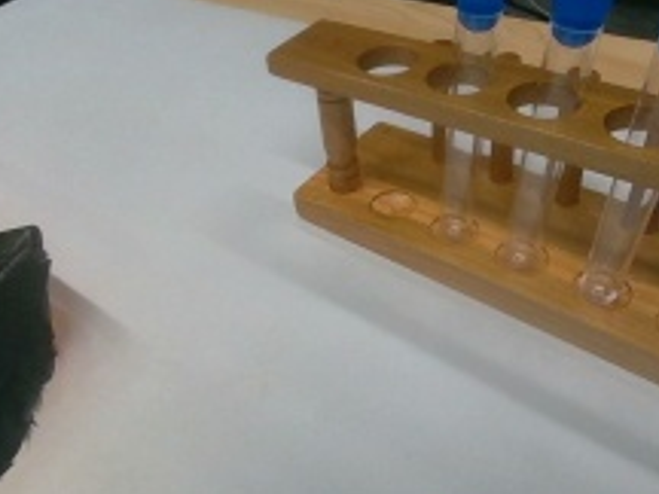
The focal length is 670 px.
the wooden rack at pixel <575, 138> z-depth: 8 in
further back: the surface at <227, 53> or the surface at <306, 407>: the surface at <227, 53>
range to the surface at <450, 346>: 10 in
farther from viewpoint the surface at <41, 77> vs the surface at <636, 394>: the surface at <41, 77>
